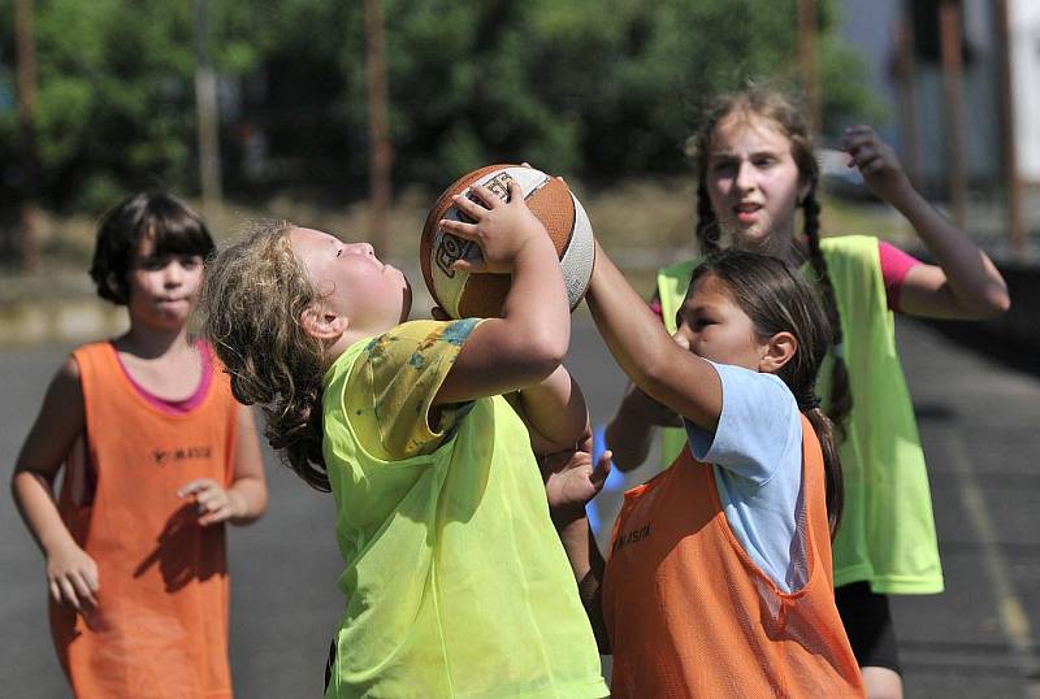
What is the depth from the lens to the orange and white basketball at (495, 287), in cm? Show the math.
Opposite edges: (419, 241), (595, 241)
Physical size across the view ≈ 30.1 cm
Apparent size = 595 − 419 = 176 px
Focal length ≈ 1630 px
Distance = focal length × physical size ÷ apparent size = 1630 × 30.1 ÷ 176 = 278.8 cm
